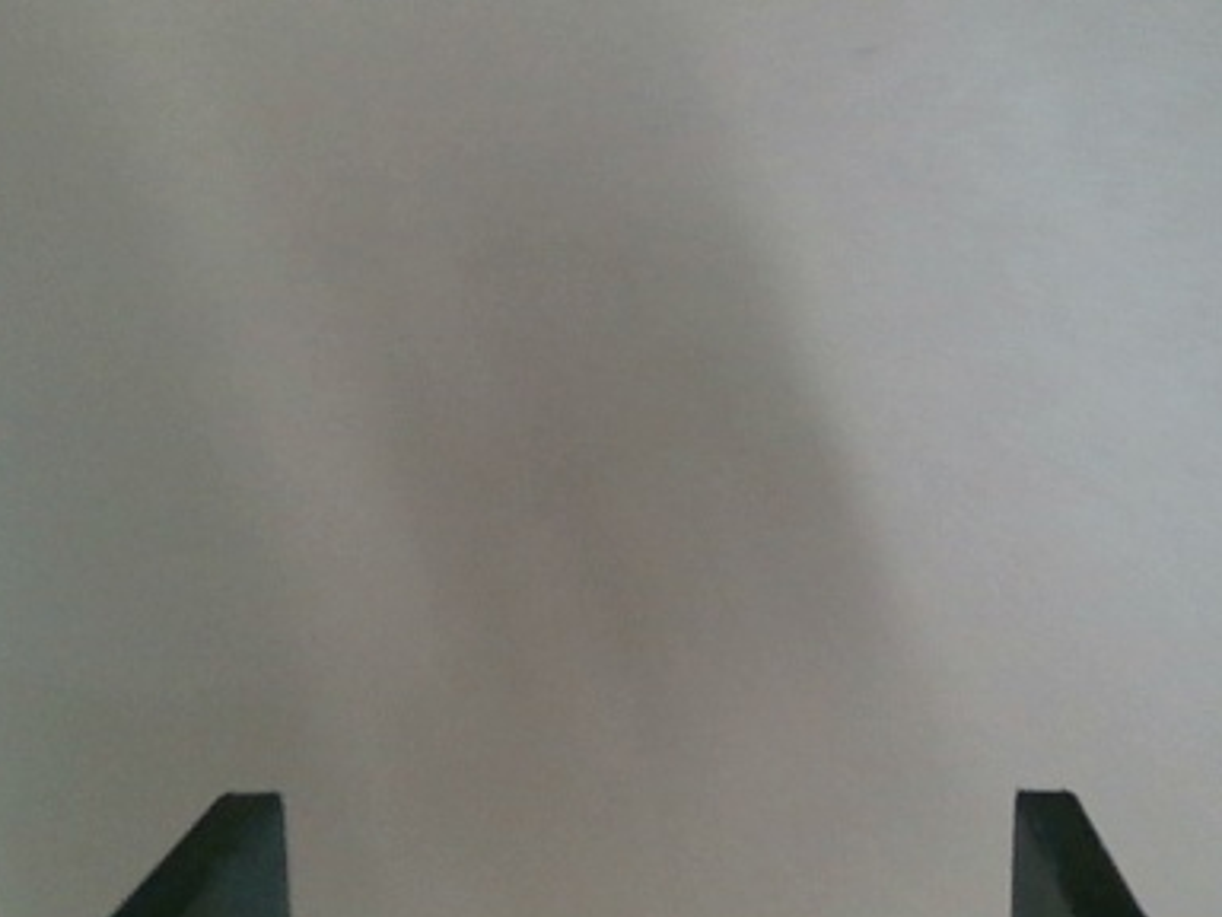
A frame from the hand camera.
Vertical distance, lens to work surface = 0.36 metres.
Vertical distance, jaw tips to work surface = 0.20 metres.
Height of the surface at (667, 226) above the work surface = 0.00 metres.
